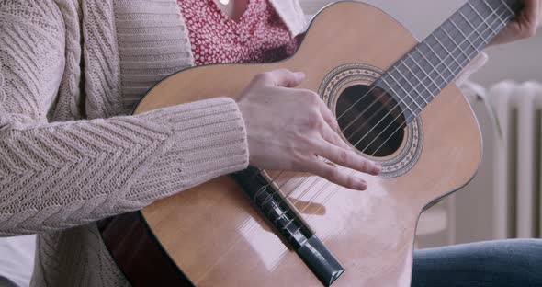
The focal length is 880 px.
Q: Can you measure the fret at (422, 75) to the sound hole at (370, 120)?
A: Close to 10.2 centimeters.
Q: Where along the depth axis is the fret at (422, 75), counting from the camera?
A: Around 100.0 centimeters.
Q: Give me the range from the camera to point (301, 246).
A: It's 81.2 centimeters away.
Q: Is it point (160, 235) or point (516, 28) that's farther from the camera?
A: It's point (516, 28).
Q: please estimate depth for the sound hole at (370, 120)
A: Around 94.1 centimeters.
Q: Can you measure point (516, 28) to point (301, 246)?
A: ~47.5 centimeters
Q: please estimate depth for point (238, 76)
A: 87.6 centimeters from the camera.
